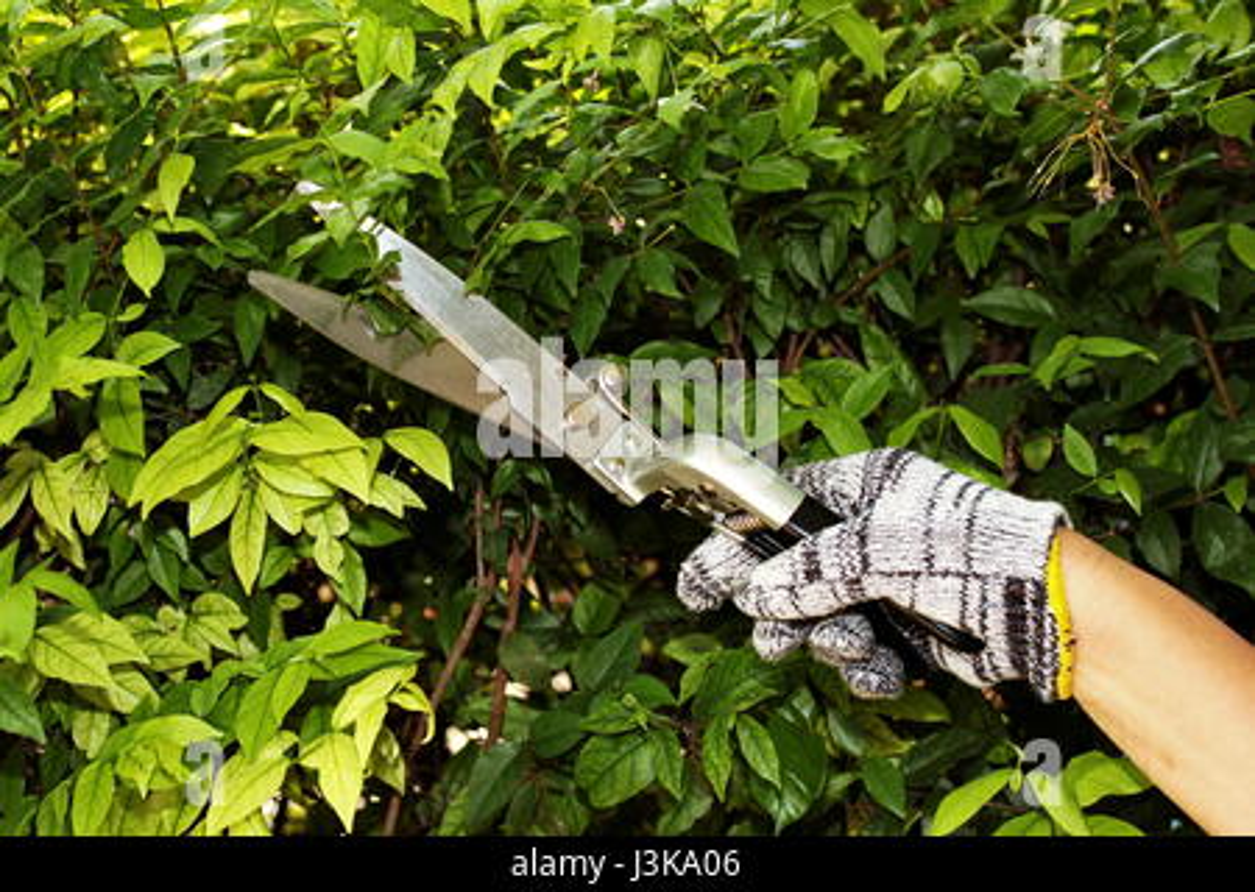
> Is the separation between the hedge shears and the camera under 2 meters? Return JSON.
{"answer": true}
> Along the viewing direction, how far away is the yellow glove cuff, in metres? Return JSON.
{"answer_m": 0.931}
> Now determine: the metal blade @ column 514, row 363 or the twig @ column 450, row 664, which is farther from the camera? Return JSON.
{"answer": "twig"}
